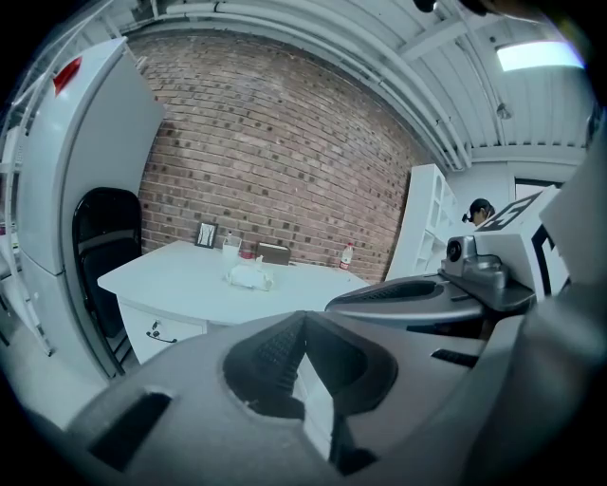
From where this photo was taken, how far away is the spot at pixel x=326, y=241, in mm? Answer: I'd estimate 1061 mm.
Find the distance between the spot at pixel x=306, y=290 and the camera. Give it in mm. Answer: Looks like 591 mm.
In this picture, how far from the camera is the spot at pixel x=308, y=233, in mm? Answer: The depth is 999 mm.
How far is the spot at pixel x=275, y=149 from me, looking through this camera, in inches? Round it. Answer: Close to 32 in.
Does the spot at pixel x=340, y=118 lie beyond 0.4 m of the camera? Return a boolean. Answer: True
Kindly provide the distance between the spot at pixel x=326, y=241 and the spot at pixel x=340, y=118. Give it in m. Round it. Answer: 0.99 m
